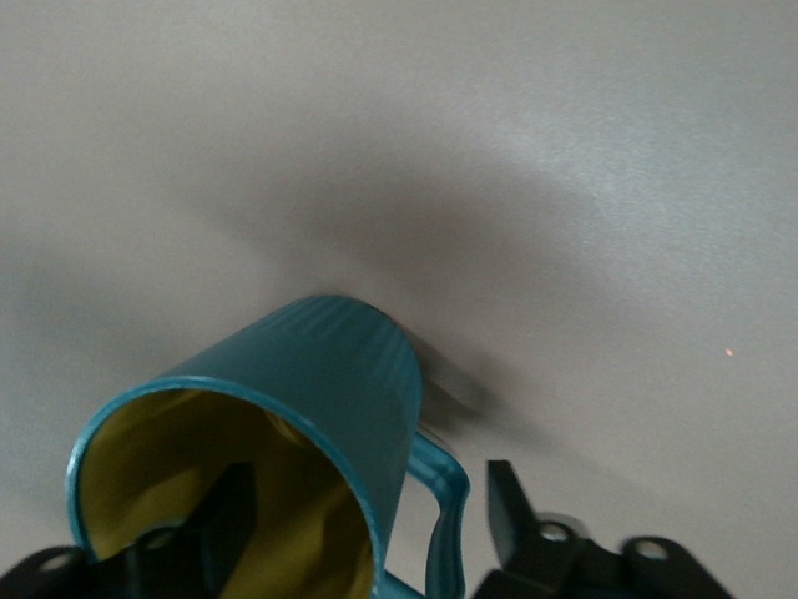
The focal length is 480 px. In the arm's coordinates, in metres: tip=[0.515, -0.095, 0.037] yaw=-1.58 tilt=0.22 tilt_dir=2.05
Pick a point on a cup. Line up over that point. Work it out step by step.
Cup: at (269, 431)
Going straight down, the gripper lands at: (394, 421)
Offset right in the picture ~ -0.048 m
Offset up in the picture ~ 0.001 m
Picture right, in the arm's axes = (cos(yaw), sin(yaw)) = (cos(-1.58), sin(-1.58)) = (-0.009, -1.000)
Picture up, in the arm's axes = (-sin(yaw), cos(yaw)) = (1.000, -0.009)
Move = offset right * picture right + offset up * picture up = -0.048 * (-0.009, -1.000) + 0.001 * (1.000, -0.009) = (0.001, 0.048) m
Goal = tip + move = (0.515, -0.095) + (0.001, 0.048) = (0.516, -0.047) m
Distance to move = sqrt(0.001**2 + 0.048**2) = 0.048 m
Lined up to begin with (within 0.02 m)? 0.048 >= 0.02, so no
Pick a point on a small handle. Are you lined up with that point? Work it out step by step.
Small handle: at (443, 512)
Going straight down, the gripper lands at: (394, 421)
Offset right in the picture ~ 0.022 m
Offset up in the picture ~ -0.034 m
Picture right, in the arm's axes = (cos(yaw), sin(yaw)) = (cos(-1.58), sin(-1.58)) = (-0.009, -1.000)
Picture up, in the arm's axes = (-sin(yaw), cos(yaw)) = (1.000, -0.009)
Move = offset right * picture right + offset up * picture up = 0.022 * (-0.009, -1.000) + (-0.034) * (1.000, -0.009) = (-0.034, -0.022) m
Goal = tip + move = (0.515, -0.095) + (-0.034, -0.022) = (0.481, -0.117) m
Distance to move = sqrt((-0.034)**2 + (-0.022)**2) = 0.040 m
Lined up (within 0.02 m)? 0.040 >= 0.02, so no
